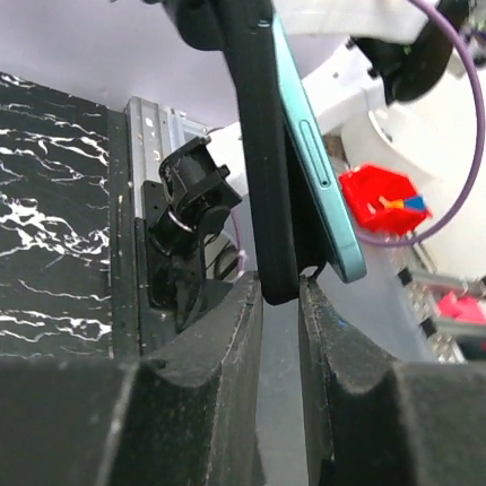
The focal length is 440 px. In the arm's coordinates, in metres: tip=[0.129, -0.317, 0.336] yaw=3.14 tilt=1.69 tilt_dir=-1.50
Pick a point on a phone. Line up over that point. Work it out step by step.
Phone: at (345, 257)
Where the gripper would land: (277, 283)
Gap right in the image ≈ 0.009 m
Gap up in the image ≈ -0.002 m
Image right, in the arm's axes = (cos(yaw), sin(yaw)) = (cos(3.14), sin(3.14)) = (-1.000, 0.002)
Image up, in the arm's axes = (-sin(yaw), cos(yaw)) = (-0.002, -1.000)
Move = gap right × image right + gap up × image up = 0.009 × (-1.000, 0.002) + (-0.002) × (-0.002, -1.000) = (-0.009, 0.002) m
New position = tip + move = (0.129, -0.317) + (-0.009, 0.002) = (0.120, -0.315) m
Distance to move = √((-0.009)² + 0.002²) = 0.009 m
Lined up to begin with (within 0.02 m)? 0.009 < 0.02, so yes
